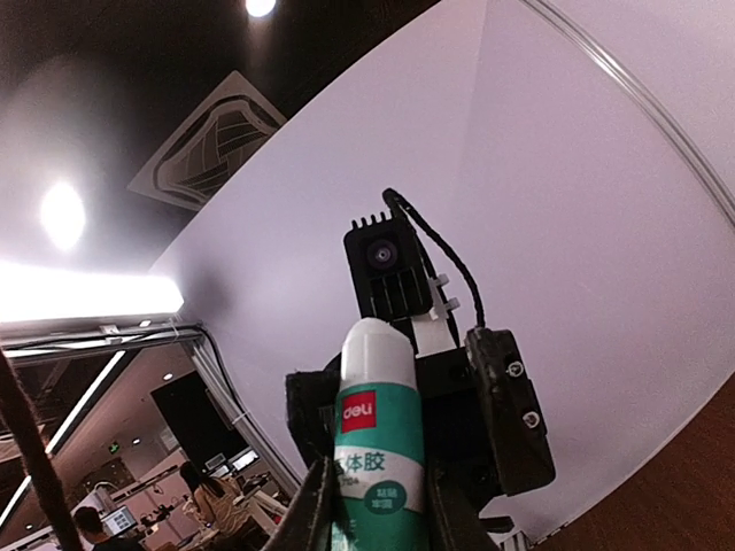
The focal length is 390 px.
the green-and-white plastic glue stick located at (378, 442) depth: 84 mm
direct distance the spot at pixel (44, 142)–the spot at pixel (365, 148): 1804 mm
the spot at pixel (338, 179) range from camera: 707 mm
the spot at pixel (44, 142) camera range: 1380 mm
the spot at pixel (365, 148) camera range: 699 mm
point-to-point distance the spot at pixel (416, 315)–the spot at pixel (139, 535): 3664 mm
